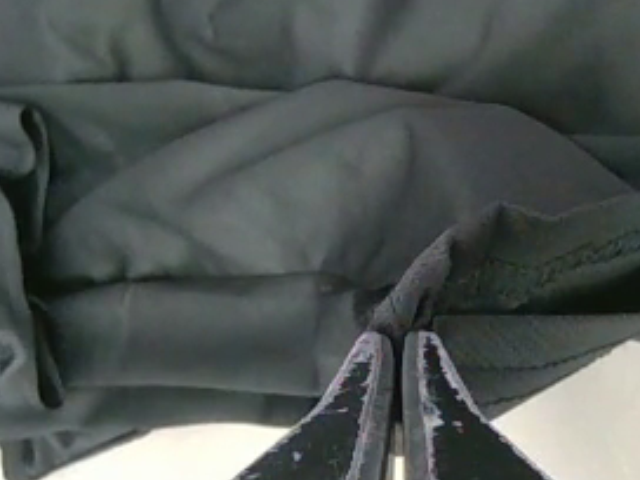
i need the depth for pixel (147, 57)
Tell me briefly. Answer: 13.2 inches, roughly.
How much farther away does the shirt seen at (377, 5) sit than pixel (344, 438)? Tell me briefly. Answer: 6.9 inches farther.
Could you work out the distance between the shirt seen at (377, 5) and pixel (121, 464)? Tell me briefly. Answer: It comes to 9.1 inches.
